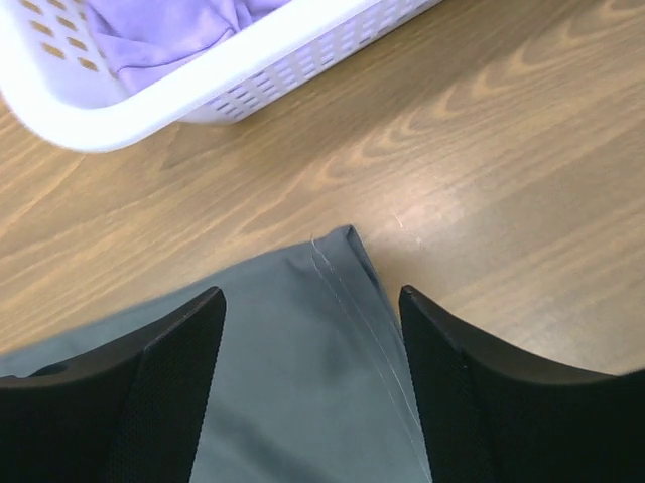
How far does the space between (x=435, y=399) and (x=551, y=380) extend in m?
0.049

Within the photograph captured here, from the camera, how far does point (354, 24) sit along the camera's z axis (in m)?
0.162

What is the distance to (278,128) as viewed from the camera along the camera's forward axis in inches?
8.79

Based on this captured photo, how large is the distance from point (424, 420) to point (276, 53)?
11.7 cm

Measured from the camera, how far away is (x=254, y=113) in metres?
0.226

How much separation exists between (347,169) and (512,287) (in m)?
0.106

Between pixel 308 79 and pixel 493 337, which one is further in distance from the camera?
pixel 308 79

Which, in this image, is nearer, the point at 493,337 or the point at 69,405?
the point at 69,405

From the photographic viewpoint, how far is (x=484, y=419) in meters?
0.072

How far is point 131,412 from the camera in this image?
8.1 cm

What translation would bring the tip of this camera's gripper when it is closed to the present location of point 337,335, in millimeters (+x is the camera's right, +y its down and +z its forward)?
(12, 30, 64)

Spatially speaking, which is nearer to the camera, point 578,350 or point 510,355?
point 510,355

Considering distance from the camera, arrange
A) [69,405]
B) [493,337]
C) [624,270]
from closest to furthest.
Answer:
[69,405] → [493,337] → [624,270]

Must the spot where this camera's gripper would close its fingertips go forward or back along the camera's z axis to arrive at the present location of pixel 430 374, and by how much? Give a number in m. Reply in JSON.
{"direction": "back", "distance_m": 0.040}

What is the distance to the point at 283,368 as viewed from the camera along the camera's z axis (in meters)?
0.217

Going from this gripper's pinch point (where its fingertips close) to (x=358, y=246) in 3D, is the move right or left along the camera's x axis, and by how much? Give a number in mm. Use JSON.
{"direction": "right", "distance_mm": 24}

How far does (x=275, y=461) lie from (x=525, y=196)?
7.64 inches

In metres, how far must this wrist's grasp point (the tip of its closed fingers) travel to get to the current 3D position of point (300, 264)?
0.070

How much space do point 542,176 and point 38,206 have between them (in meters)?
0.294

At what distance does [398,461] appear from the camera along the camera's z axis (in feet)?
0.674

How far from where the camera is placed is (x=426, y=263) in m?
0.208

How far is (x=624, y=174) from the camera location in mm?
195

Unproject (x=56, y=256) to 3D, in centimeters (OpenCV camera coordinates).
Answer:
(-16.6, 0.8, 24.2)

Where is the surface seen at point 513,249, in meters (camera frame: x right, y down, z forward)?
(0.096, 0.003, 0.201)

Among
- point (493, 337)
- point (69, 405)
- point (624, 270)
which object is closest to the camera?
point (69, 405)

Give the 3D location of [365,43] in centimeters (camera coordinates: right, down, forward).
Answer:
(2.1, -10.3, 20.2)

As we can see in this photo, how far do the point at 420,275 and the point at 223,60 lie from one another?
141 millimetres
